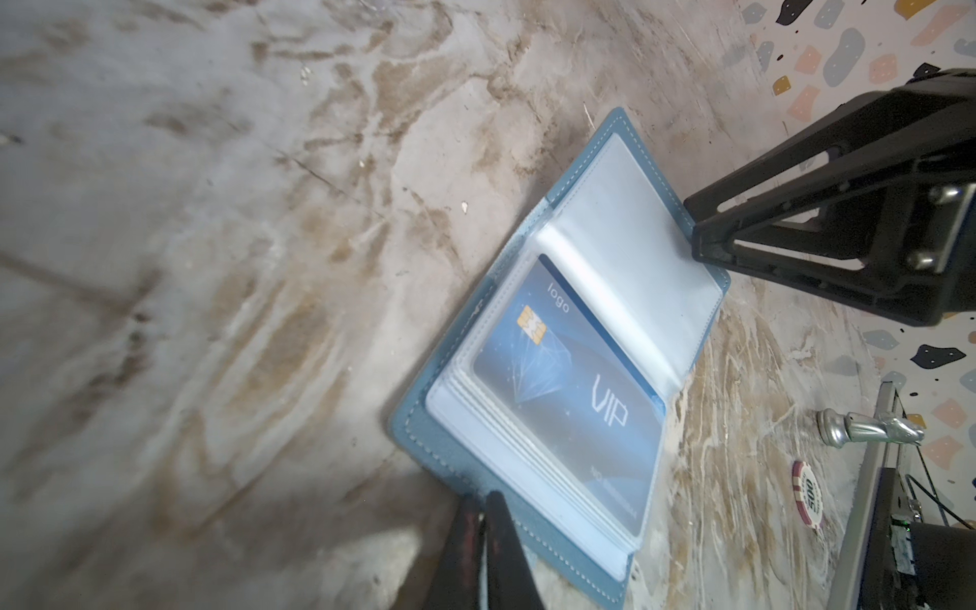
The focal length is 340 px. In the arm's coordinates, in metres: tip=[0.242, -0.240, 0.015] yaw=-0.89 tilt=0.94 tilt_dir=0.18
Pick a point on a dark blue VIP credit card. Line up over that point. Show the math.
Dark blue VIP credit card: pixel (571, 390)
Spot straight below the gripper: (467, 516)
Error right in the picture: about 0.033 m
Error up in the picture: about 0.034 m
Picture right, in the arm's axes = (cos(yaw), sin(yaw)) = (cos(-0.89), sin(-0.89)) = (0.629, -0.777)
Picture up, in the arm's axes = (-sin(yaw), cos(yaw)) = (0.777, 0.629)
Move = error right * picture right + error up * picture up = 0.033 * (0.629, -0.777) + 0.034 * (0.777, 0.629) = (0.047, -0.004) m
Goal = tip + move = (0.242, -0.240) + (0.047, -0.004) = (0.289, -0.244) m
Distance to move = sqrt(0.047^2 + (-0.004)^2) = 0.047 m
Already lined up (within 0.02 m)? 0.047 >= 0.02, so no
